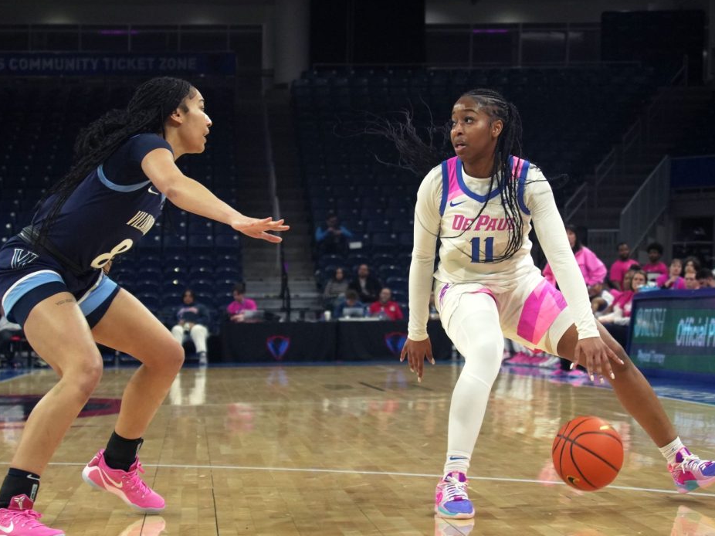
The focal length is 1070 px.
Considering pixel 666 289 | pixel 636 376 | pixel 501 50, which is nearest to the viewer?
pixel 636 376

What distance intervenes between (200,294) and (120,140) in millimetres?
14929

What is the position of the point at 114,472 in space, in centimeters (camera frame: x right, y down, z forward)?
(-103, 86, 452)

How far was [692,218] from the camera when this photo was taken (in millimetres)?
24024

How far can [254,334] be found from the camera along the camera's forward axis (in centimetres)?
1745

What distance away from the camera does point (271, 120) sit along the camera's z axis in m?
26.6

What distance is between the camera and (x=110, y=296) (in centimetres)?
448

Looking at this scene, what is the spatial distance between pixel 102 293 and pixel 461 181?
1.62 metres

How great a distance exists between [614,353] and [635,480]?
1.02 meters

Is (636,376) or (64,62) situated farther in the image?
(64,62)

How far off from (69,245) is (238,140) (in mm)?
21799

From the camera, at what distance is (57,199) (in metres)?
4.28

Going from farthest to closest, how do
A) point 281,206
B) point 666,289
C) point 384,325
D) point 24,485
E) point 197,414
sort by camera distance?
1. point 281,206
2. point 384,325
3. point 666,289
4. point 197,414
5. point 24,485

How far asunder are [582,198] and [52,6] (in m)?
16.0

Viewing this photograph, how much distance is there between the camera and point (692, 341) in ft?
40.4

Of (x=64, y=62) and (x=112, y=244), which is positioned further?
(x=64, y=62)

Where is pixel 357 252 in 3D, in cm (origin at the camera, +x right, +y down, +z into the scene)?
(-1, -29, 2034)

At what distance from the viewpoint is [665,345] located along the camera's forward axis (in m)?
13.0

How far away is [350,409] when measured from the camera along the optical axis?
30.6 ft

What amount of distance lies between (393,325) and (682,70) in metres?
13.8

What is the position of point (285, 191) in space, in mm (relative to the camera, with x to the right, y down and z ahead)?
(-1627, -1732, 24056)

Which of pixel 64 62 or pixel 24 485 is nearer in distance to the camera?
pixel 24 485

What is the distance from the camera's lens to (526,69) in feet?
83.7
